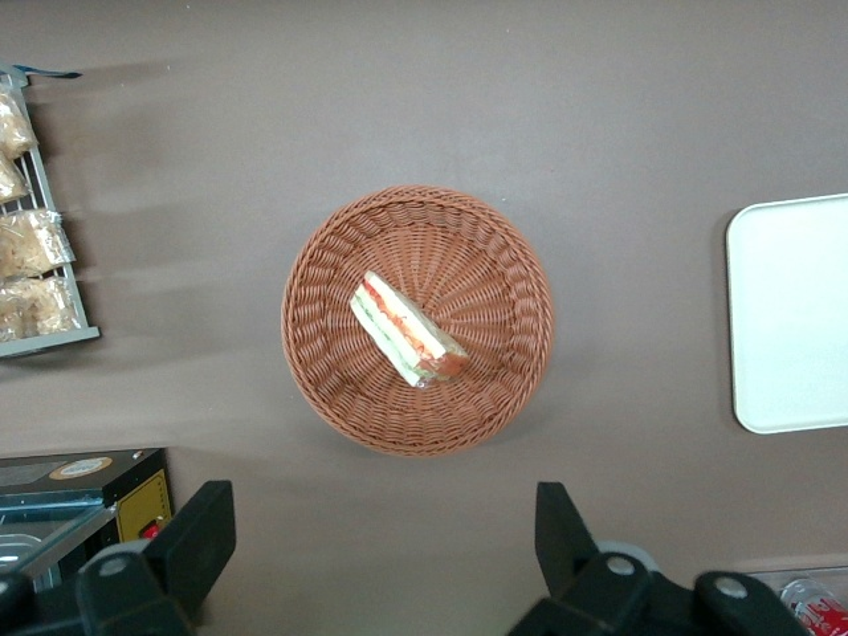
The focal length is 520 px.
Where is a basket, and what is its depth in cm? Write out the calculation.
Location: (318, 358)
Edge pixels: (281, 320), (553, 320)
Apparent span = 553 - 281 = 272 px
Real span: about 29.2 cm
Depth = focal length * real span / apparent span = 520 * 29.2 / 272 = 55.8 cm
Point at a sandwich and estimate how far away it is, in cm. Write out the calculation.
Location: (404, 333)
Edge pixels: (384, 354), (421, 313)
Apparent span = sqrt((421 - 384)^2 + (354 - 313)^2) = 55 px
Real span: about 5.6 cm
Depth = focal length * real span / apparent span = 520 * 5.6 / 55 = 52.9 cm
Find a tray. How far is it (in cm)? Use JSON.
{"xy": [795, 318], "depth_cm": 58.1}
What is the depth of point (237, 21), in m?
0.572
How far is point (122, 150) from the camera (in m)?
0.595
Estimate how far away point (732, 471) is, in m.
0.610
